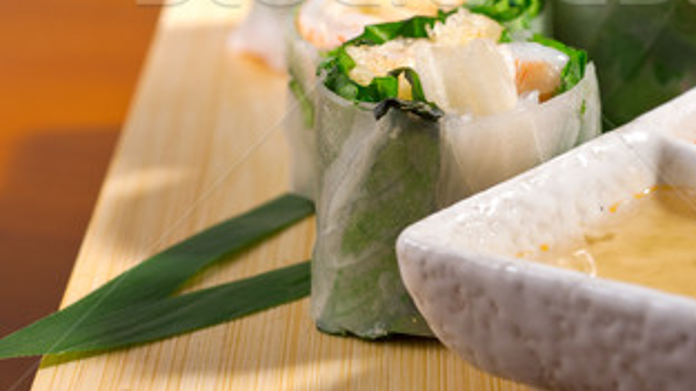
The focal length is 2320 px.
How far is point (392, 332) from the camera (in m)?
0.359
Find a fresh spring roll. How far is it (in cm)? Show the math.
Pixel: (428, 145)
Edge pixels: (312, 309), (521, 38)
Size in pixels = √((521 - 312)² + (309 - 38)²) = 342 px
Physical size ≈ 5.3 cm
Depth = focal length · physical size / size in pixels = 2320 · 5.3 / 342 = 36.0 cm
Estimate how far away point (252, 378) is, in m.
0.347
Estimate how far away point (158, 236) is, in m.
0.398
